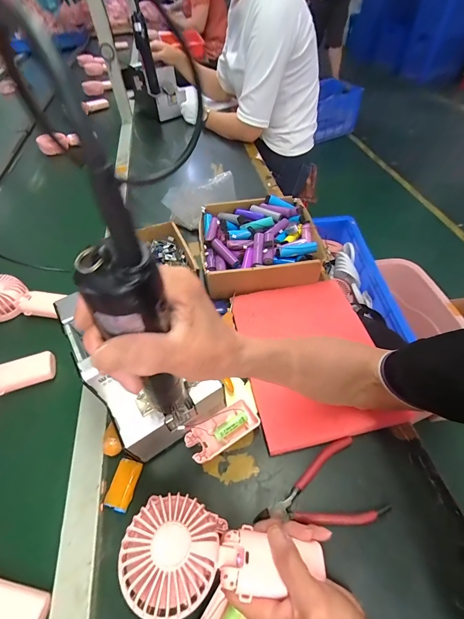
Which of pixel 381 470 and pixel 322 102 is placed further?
pixel 322 102

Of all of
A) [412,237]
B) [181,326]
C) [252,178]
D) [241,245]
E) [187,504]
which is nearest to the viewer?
[181,326]

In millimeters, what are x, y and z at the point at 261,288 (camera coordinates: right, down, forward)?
(53, -37, 523)

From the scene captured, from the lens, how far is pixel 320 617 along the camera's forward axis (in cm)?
22.5

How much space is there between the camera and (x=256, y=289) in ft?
1.711

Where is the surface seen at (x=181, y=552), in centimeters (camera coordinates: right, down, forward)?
(-4.3, 20.9, 25.0)

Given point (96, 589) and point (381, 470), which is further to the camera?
point (381, 470)

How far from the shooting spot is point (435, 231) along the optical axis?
1.522 m

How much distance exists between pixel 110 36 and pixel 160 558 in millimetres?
1242

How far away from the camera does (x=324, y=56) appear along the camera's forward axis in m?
2.026

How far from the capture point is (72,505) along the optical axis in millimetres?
342

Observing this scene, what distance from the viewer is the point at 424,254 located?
1.628 meters

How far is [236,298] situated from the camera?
0.499 meters

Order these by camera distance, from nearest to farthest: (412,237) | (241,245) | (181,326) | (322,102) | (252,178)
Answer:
(181,326)
(241,245)
(252,178)
(412,237)
(322,102)

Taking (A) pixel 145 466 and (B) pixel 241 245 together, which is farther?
(B) pixel 241 245

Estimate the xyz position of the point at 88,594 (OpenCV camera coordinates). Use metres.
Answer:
(-0.144, 0.287, 0.293)

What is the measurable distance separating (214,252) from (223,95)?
0.832 m

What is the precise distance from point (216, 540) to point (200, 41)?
6.328ft

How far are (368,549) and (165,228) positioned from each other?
57.4 cm

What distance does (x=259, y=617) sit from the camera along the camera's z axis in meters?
0.244

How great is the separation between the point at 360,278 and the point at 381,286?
0.274 ft

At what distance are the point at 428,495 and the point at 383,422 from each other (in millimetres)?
85

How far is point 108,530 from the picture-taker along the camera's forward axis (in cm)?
32.7
